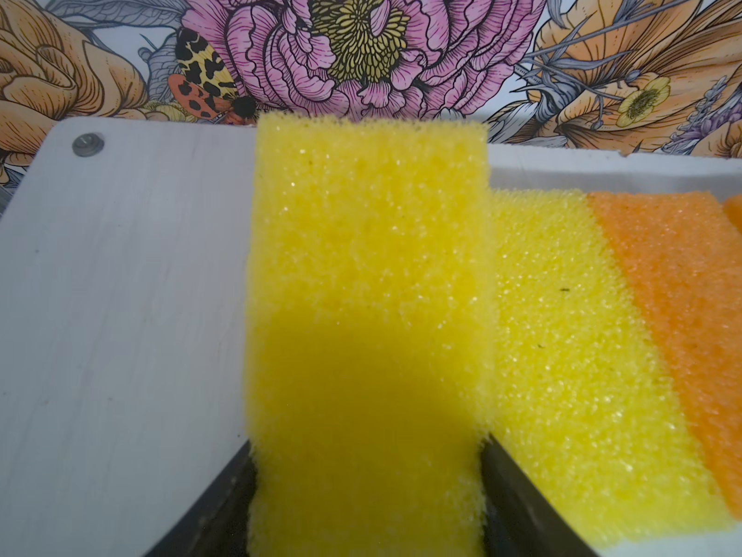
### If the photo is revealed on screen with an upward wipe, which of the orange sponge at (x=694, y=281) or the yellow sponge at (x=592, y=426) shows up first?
the yellow sponge

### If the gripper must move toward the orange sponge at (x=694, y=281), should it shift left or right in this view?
right

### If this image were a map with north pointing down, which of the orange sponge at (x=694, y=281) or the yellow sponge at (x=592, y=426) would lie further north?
the yellow sponge

